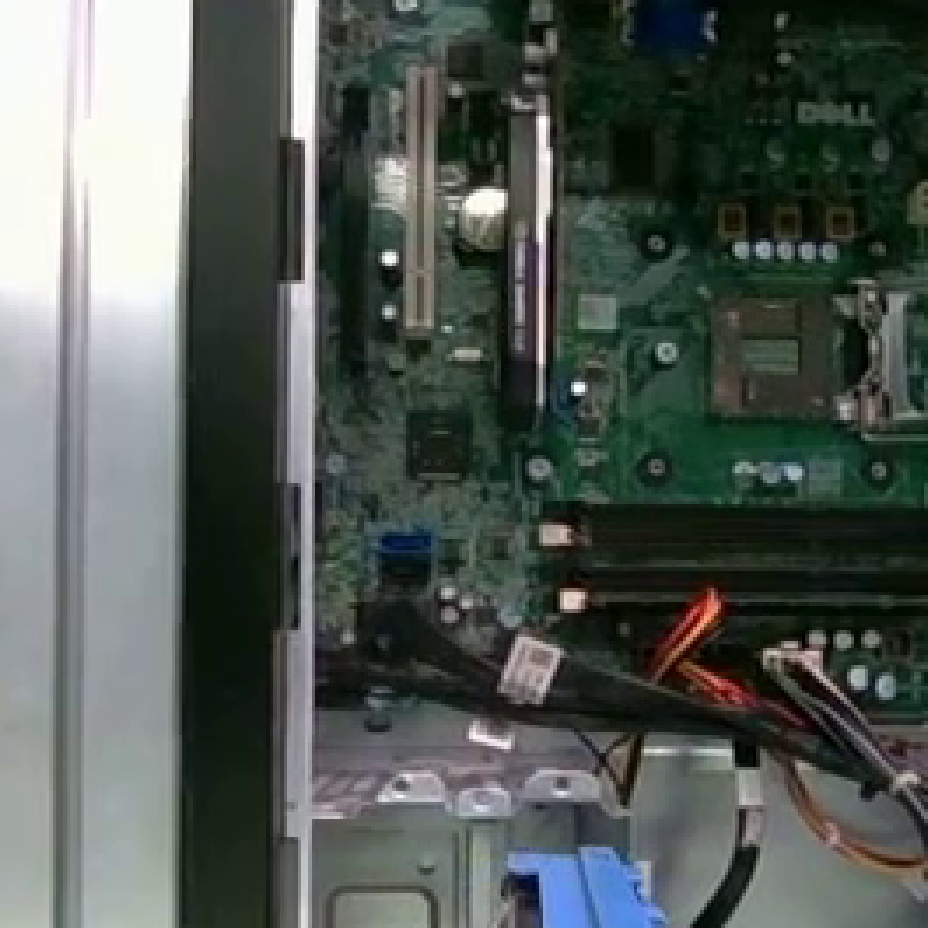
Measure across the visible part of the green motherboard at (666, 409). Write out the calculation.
Actual span ~ 19.9 cm
Opposite edges: (657, 632), (683, 37)
Span in pixels = sqrt((683 - 657)**2 + (632 - 37)**2) = 596 px
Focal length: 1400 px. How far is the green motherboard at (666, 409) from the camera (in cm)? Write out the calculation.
Depth = focal length * actual span / span in pixels = 1400 * 19.9 / 596 = 46.7 cm
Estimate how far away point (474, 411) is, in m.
0.456
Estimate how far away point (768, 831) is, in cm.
47.6
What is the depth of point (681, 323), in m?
0.461
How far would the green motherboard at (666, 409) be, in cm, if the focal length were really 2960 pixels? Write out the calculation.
Depth = focal length * actual span / span in pixels = 2960 * 19.9 / 596 = 98.8 cm
